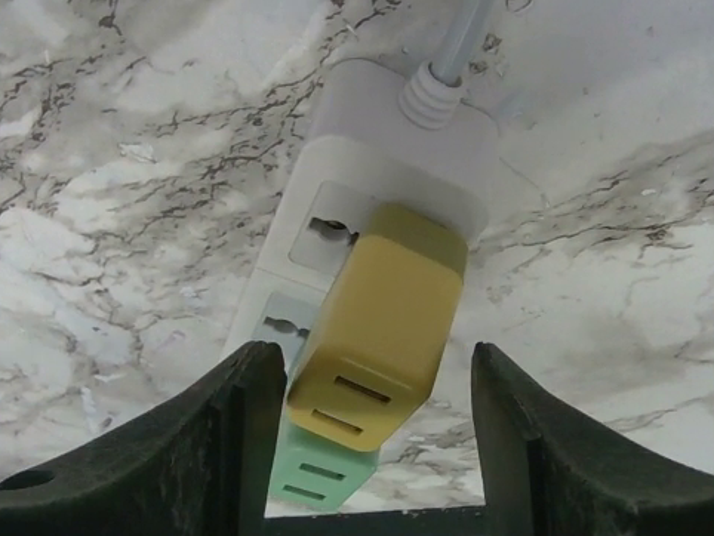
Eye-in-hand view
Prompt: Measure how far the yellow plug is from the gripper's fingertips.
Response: 18 mm

